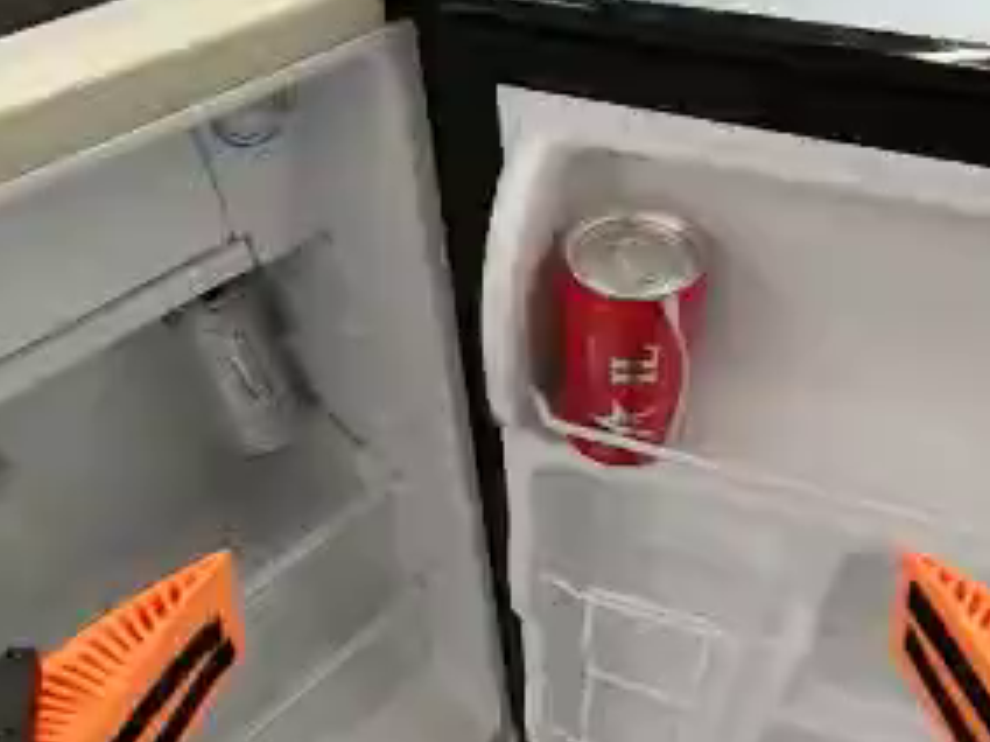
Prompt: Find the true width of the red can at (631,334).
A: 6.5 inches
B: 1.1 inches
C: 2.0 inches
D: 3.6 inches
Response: C: 2.0 inches

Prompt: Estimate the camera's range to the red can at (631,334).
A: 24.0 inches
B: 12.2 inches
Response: B: 12.2 inches

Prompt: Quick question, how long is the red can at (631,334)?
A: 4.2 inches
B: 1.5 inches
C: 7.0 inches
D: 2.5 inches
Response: A: 4.2 inches

